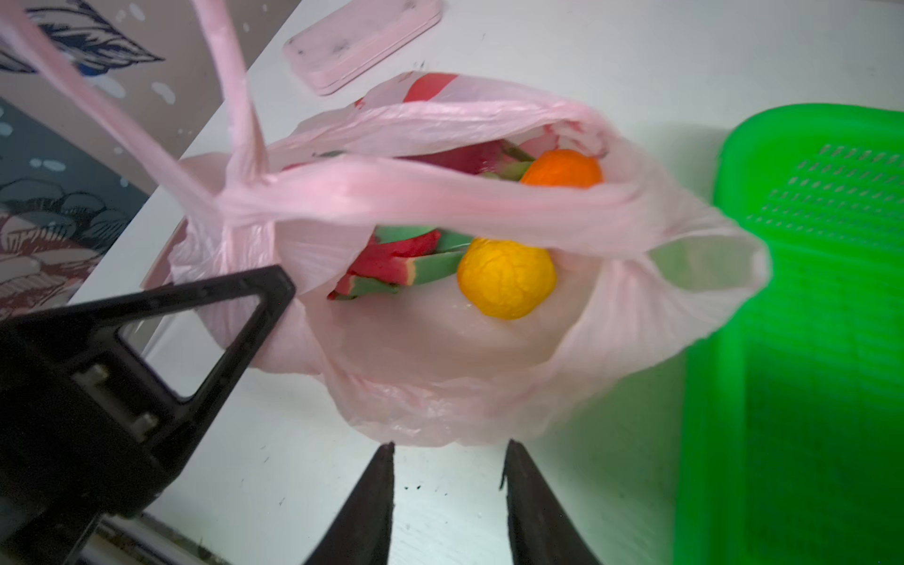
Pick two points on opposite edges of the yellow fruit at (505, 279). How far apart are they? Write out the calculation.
True span ≈ 7.1 cm
Opposite edges: (458, 267), (551, 291)
Span in pixels = √((551 - 458)² + (291 - 267)²) = 96 px
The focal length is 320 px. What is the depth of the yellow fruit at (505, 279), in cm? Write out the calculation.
Distance from the camera = focal length · true span / span in pixels = 320 · 7.1 / 96 = 23.7 cm
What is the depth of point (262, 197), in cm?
12.0
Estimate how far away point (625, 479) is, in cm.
22.1
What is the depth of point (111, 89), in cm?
36.2
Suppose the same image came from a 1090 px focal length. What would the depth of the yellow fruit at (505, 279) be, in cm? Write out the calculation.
Distance from the camera = focal length · true span / span in pixels = 1090 · 7.1 / 96 = 80.6 cm
